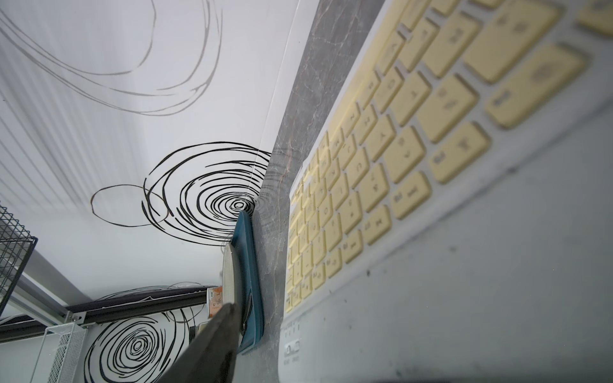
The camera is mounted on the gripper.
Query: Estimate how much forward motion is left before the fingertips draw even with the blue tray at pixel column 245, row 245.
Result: 262 millimetres.
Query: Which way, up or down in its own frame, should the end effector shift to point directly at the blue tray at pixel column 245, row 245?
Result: Down.
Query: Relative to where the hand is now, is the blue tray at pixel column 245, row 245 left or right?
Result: Left.
